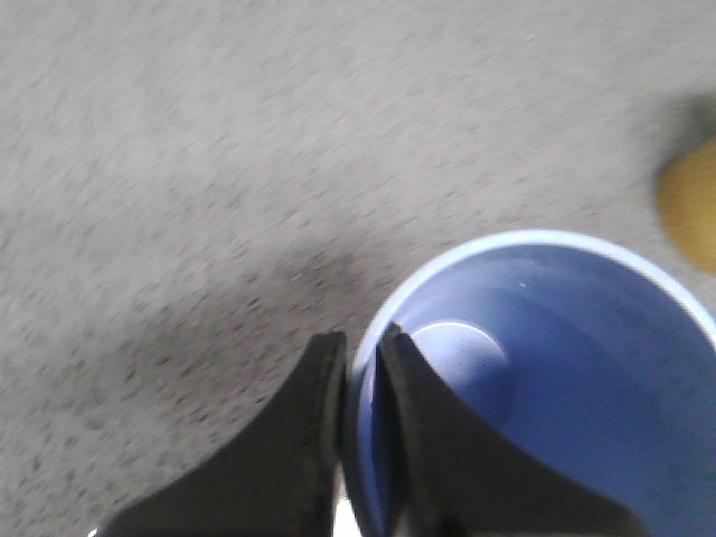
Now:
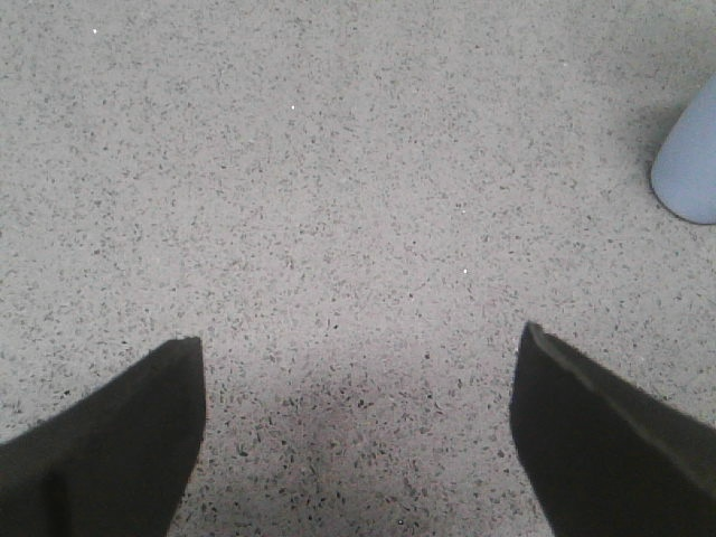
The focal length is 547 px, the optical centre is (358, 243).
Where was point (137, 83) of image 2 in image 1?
out of view
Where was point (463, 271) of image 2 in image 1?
out of view
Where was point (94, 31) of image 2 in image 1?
out of view
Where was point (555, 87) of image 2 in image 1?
[395, 267]
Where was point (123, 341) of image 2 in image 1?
out of view
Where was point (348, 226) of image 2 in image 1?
out of view
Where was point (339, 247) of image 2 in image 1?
out of view
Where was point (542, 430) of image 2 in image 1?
on the gripper
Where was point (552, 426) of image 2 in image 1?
on the gripper
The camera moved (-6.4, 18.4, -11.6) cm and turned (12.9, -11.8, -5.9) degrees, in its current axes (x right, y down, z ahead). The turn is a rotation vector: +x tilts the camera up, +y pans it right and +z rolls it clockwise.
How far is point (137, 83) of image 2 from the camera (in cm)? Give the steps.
Match in image 1: out of view, so can't triangulate
Estimated depth ≈ 33.3 cm
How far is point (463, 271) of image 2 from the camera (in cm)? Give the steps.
Match in image 1: out of view, so can't triangulate
Estimated depth ≈ 29.9 cm
